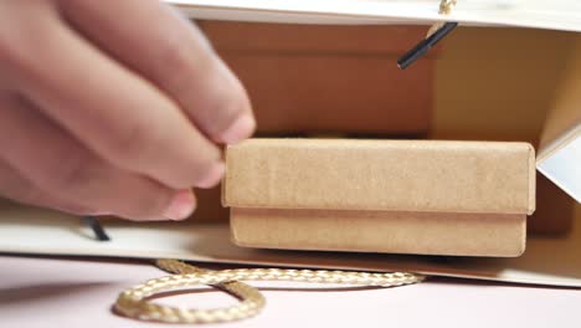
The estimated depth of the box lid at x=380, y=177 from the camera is 32.5cm.
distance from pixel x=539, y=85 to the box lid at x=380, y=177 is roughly 10.1cm
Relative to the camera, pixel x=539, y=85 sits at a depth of 39.9cm.
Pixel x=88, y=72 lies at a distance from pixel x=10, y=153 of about 2.9cm.
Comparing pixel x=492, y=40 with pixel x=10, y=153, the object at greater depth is pixel x=492, y=40.
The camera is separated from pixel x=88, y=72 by 23.9cm.
